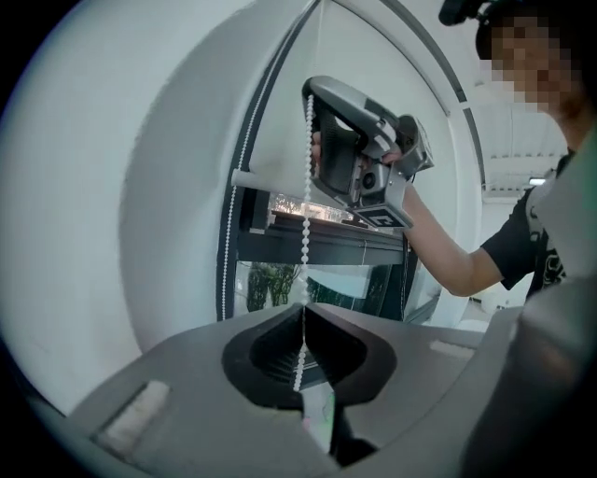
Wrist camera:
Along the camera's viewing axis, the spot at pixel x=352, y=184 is 13.9cm out.
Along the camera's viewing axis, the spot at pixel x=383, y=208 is 12.3cm out.
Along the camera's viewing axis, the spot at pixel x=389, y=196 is 11.4cm out.
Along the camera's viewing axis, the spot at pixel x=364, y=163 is 13.3cm out.
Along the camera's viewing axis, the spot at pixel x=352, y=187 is 13.9cm out.
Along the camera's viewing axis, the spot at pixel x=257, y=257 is 32.2cm out.
